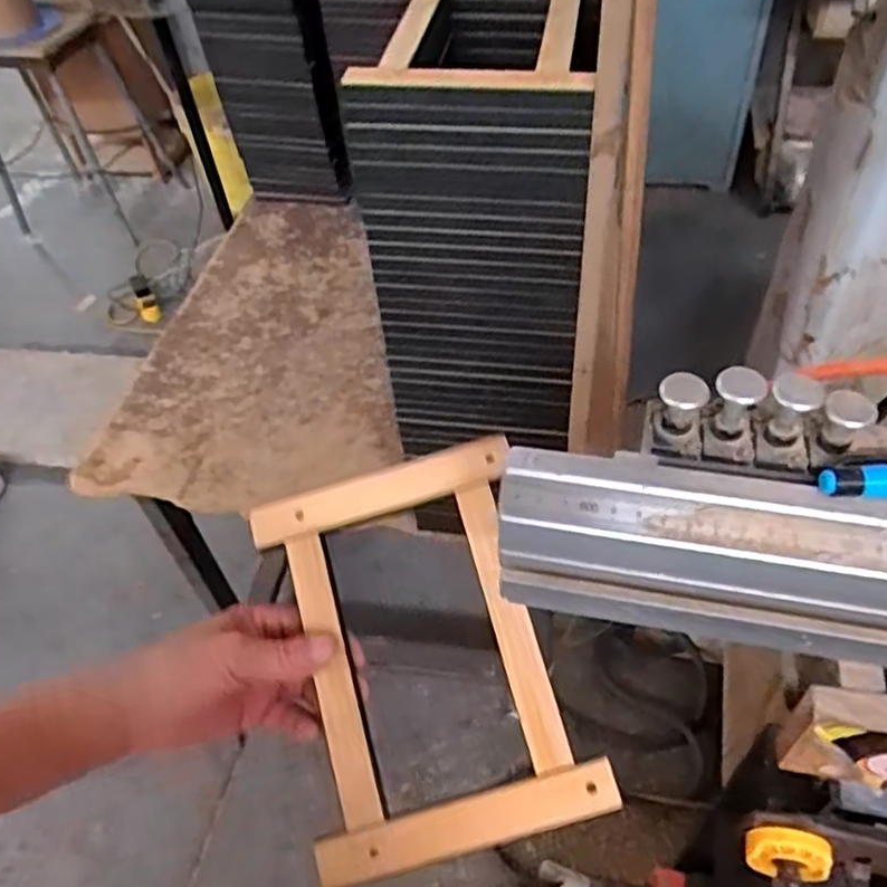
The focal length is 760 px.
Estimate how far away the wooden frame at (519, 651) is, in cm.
48.1
